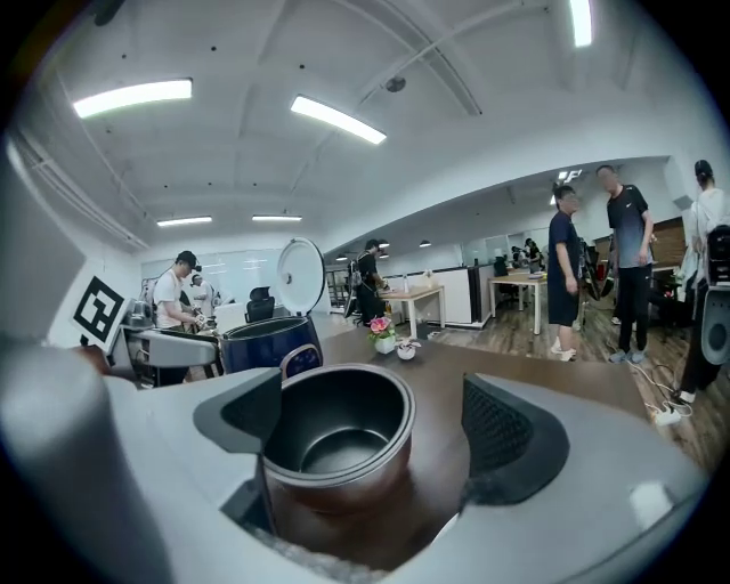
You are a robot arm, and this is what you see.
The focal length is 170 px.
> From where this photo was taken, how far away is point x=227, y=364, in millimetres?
358 millimetres
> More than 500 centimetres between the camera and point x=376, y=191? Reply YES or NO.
NO
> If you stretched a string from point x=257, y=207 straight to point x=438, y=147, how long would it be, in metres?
4.876 metres
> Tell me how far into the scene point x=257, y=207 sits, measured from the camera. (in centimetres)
428.8 centimetres
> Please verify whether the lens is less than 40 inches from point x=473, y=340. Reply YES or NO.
NO
